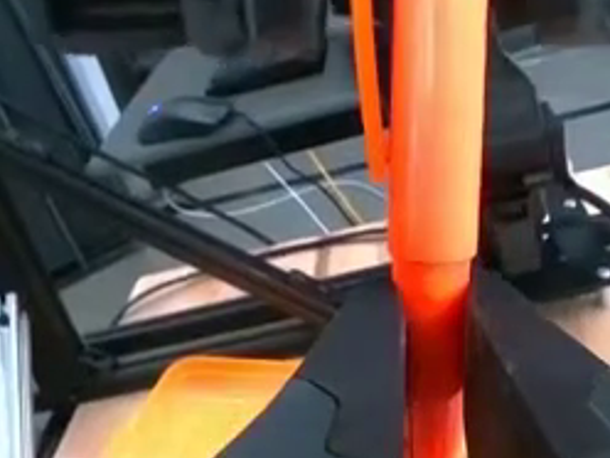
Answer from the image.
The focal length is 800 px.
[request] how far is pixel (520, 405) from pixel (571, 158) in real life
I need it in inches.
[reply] 104.5
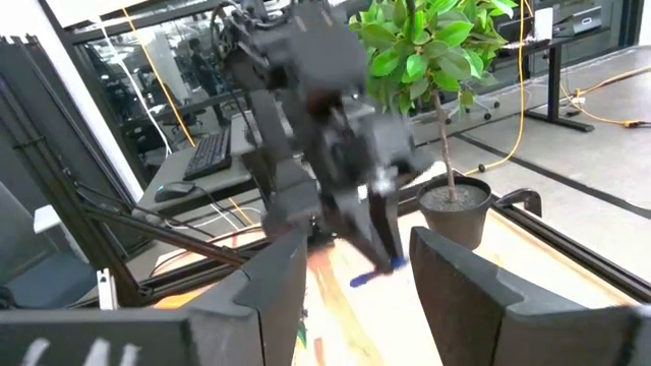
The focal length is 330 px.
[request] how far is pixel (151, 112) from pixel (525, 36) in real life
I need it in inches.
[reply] 140.9
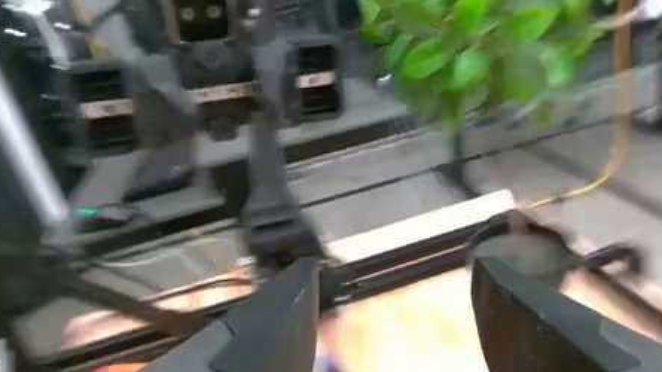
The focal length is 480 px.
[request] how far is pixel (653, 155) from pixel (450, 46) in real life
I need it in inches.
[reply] 119.7
